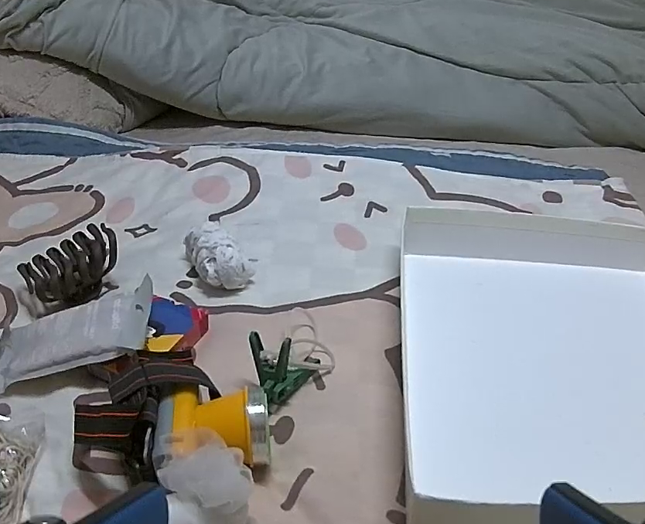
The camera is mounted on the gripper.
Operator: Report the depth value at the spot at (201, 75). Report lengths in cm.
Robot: Close to 81.3 cm.
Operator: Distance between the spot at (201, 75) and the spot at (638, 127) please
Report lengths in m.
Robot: Around 0.684 m.
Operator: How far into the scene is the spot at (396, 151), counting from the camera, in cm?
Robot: Roughly 73.1 cm.
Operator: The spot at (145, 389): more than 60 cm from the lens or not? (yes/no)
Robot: no
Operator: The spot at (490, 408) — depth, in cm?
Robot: It's roughly 38.6 cm from the lens.
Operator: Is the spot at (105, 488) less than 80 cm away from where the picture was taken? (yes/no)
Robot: yes
